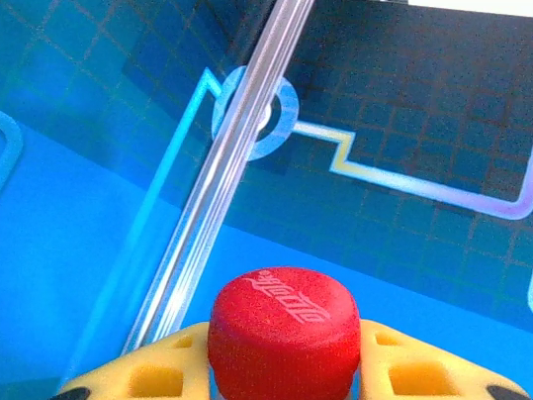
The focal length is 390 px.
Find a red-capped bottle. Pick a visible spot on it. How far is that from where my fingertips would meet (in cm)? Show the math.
Where the fingertips would meet: pixel (285, 344), depth: about 9.3 cm
Red-capped bottle: pixel (285, 337), depth: about 6.4 cm
Forward = object depth - fingertip depth = 6.4 - 9.3 = -2.9 cm
Right of the fingertips: about 0.0 cm
Down from the fingertips: about -1.2 cm
Distance = sqrt(forward^2 + right^2 + down^2) = sqrt((-2.9)^2 + 0.0^2 + (-1.2)^2) = 3.1 cm
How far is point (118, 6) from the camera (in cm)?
30.6
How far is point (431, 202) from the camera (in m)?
0.406
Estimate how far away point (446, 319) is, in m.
0.372
